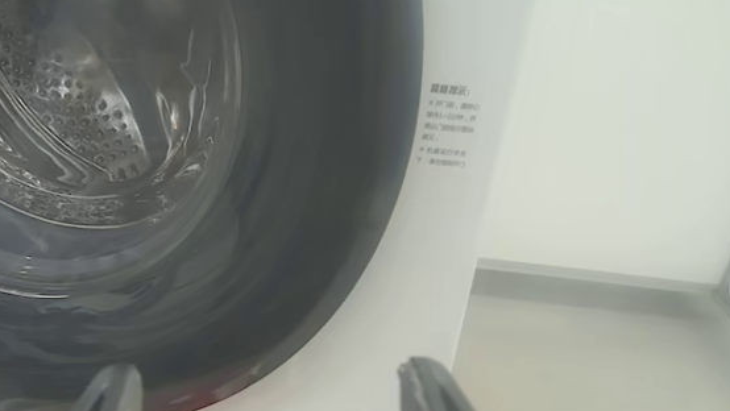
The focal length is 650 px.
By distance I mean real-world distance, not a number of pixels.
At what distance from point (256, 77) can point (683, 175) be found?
839 millimetres

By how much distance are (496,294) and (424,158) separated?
2.477 feet

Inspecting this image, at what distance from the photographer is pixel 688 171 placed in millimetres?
1015

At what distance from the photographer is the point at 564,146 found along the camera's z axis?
0.995m

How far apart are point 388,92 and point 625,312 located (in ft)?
2.873

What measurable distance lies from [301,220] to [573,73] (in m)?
0.689

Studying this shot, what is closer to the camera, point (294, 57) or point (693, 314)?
point (294, 57)

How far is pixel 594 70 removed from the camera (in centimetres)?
95.0

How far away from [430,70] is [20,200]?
0.949 feet

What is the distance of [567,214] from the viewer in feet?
3.406

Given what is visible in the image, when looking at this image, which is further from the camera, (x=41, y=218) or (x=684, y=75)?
(x=684, y=75)

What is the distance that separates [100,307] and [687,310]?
95.5 centimetres

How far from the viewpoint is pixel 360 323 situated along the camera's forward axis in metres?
0.435

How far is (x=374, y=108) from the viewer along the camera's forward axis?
1.063 feet

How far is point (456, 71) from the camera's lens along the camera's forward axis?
14.73 inches

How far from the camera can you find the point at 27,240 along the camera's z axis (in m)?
0.442

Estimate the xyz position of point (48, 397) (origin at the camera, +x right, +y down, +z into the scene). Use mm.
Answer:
(-226, 134, 427)

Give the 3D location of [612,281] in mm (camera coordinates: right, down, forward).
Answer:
(383, 123, 1088)

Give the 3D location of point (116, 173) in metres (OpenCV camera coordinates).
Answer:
(-0.167, -0.023, 0.431)

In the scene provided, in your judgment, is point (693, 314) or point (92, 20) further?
point (693, 314)

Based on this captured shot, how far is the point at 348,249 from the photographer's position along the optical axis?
0.351m
